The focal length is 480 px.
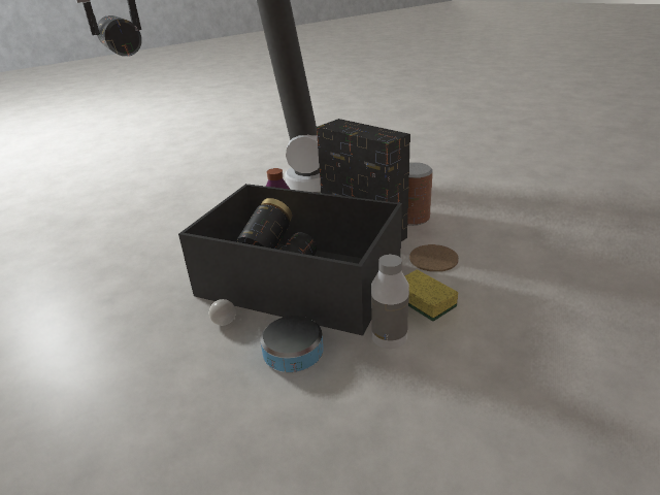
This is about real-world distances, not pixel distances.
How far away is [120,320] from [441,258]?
0.548 metres

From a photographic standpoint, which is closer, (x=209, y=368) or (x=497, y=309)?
(x=209, y=368)

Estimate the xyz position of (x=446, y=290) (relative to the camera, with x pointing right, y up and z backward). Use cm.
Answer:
(17.7, -6.5, -73.7)

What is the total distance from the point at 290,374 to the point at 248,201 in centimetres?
38.3

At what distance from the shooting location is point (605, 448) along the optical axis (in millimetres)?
524

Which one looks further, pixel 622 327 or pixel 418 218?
pixel 418 218

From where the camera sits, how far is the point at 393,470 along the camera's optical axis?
515mm

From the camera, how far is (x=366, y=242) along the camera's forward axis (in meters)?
0.855

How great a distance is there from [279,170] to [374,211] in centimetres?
21.1

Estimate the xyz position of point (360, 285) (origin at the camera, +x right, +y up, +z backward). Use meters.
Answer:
(0.041, -0.051, -0.656)

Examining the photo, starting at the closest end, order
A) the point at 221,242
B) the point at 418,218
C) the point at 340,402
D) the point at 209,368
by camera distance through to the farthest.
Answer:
1. the point at 340,402
2. the point at 209,368
3. the point at 221,242
4. the point at 418,218

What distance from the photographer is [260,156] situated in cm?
137.7

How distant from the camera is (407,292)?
641 mm

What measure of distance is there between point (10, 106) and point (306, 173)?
168.5cm

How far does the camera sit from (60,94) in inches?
88.41

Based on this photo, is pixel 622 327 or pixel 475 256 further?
pixel 475 256

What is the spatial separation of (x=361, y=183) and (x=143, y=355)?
0.459m

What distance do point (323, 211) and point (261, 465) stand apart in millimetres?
452

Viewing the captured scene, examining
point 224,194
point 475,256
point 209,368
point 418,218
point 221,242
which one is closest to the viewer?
point 209,368

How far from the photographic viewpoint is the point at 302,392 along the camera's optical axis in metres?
0.616

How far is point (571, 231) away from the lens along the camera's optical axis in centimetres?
92.2

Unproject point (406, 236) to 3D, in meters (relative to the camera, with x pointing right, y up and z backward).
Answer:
(0.148, 0.021, -0.931)

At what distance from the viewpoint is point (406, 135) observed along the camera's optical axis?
82.2cm
